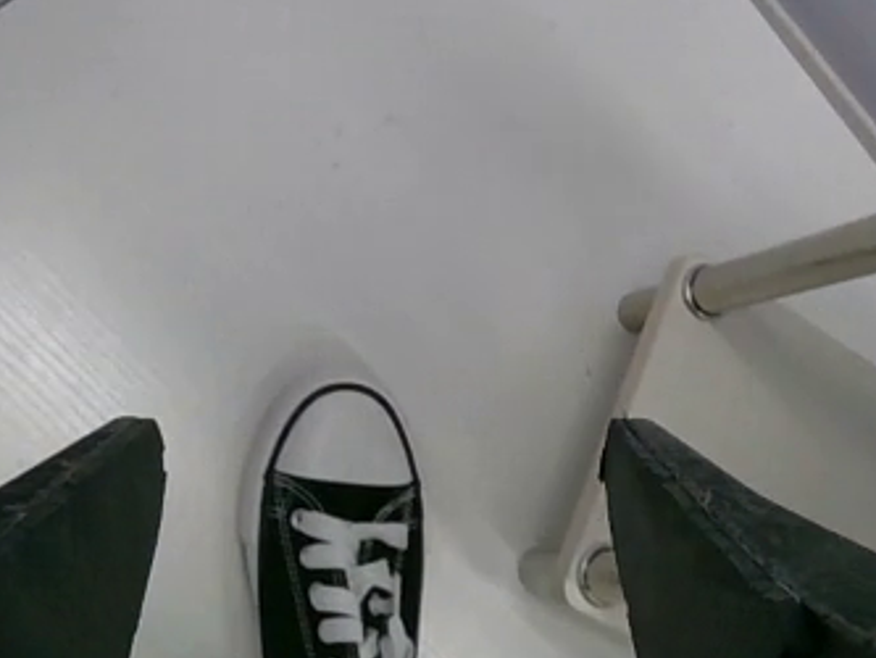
The gap from the gripper tips to the black canvas sneaker @ (338, 493) is around 0.329 meters.
